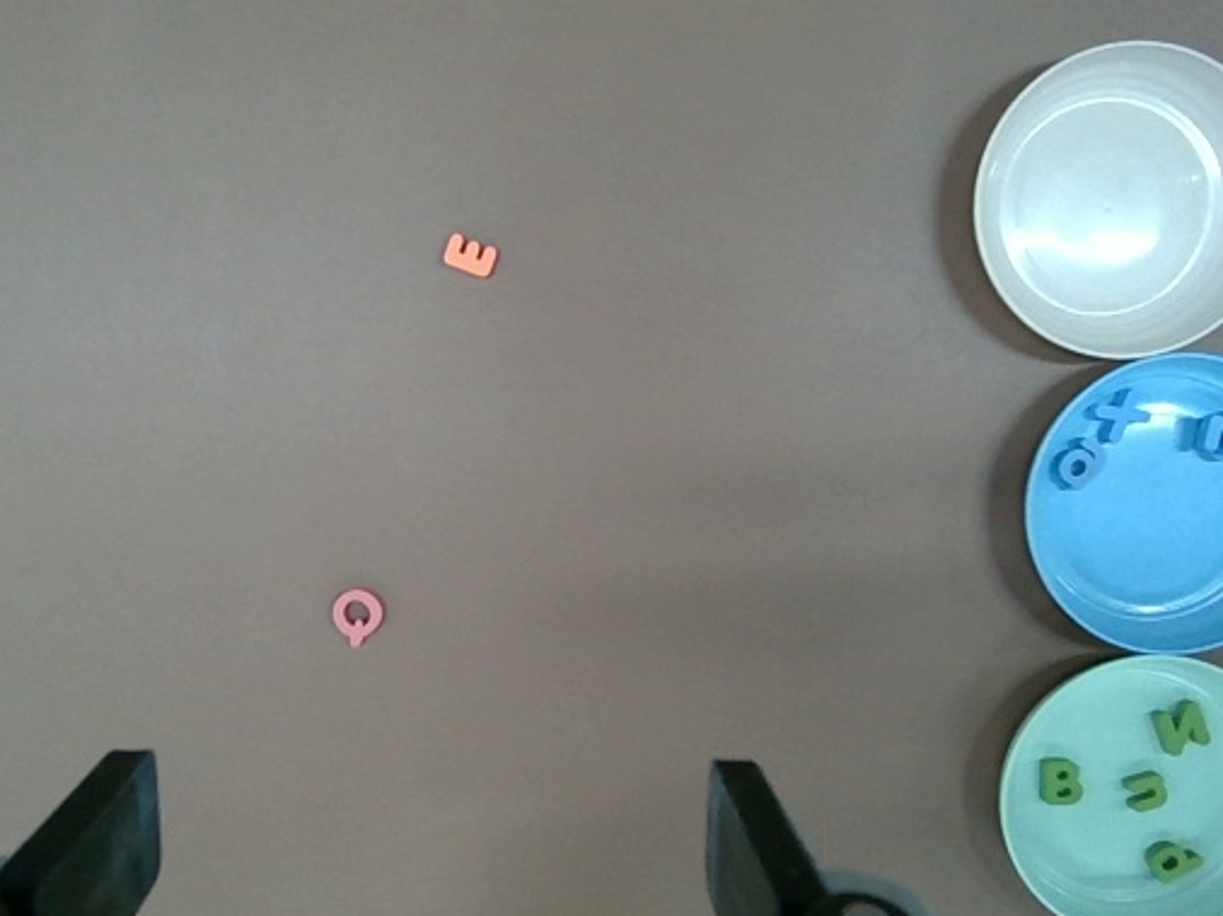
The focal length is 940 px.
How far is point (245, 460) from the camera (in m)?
0.63
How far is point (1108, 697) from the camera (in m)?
0.63
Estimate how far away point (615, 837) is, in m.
0.65
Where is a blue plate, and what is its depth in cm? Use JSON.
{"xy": [1144, 477], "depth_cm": 62.2}
